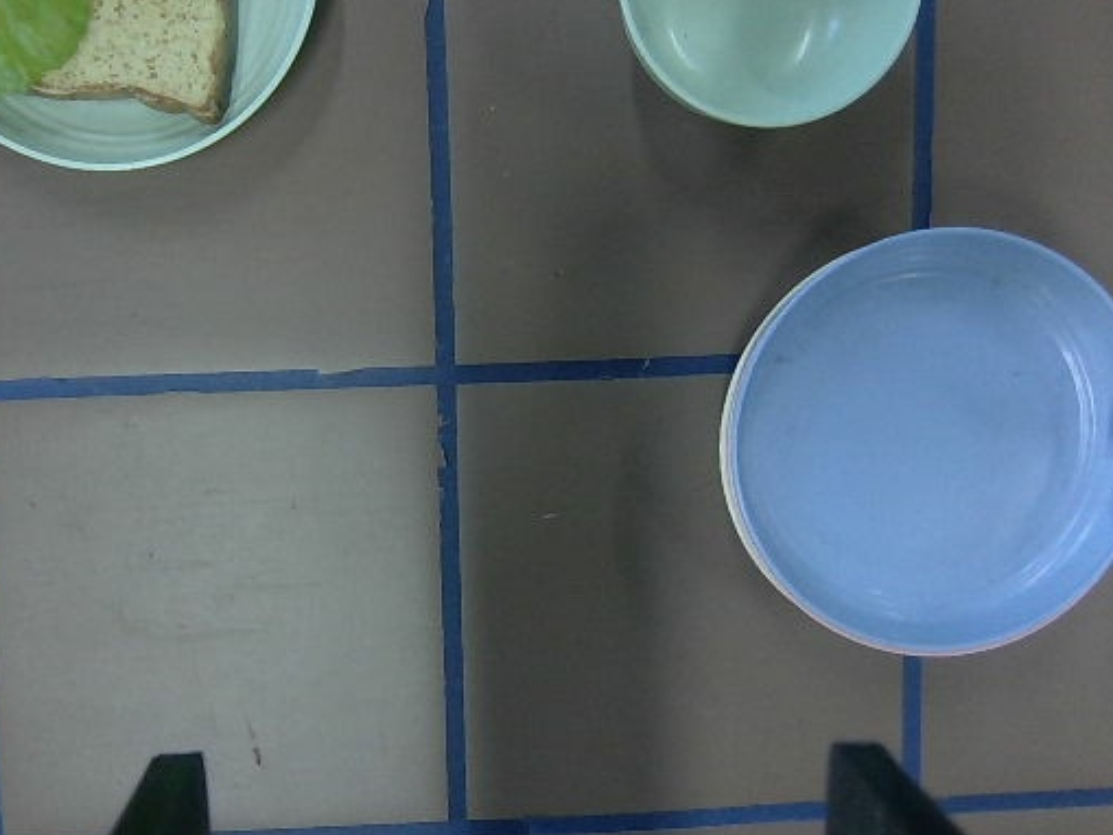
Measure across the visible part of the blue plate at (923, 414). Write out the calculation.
Real size ~ 20.3 cm
Opposite edges: (922, 230), (922, 652)
Apparent size = 652 - 230 = 422 px
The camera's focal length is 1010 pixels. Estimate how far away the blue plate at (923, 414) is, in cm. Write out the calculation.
Depth = focal length * real size / apparent size = 1010 * 20.3 / 422 = 48.6 cm
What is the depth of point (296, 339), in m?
0.505
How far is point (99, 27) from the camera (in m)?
0.464
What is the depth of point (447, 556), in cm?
51.7
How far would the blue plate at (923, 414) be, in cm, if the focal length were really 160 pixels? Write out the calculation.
Depth = focal length * real size / apparent size = 160 * 20.3 / 422 = 7.7 cm
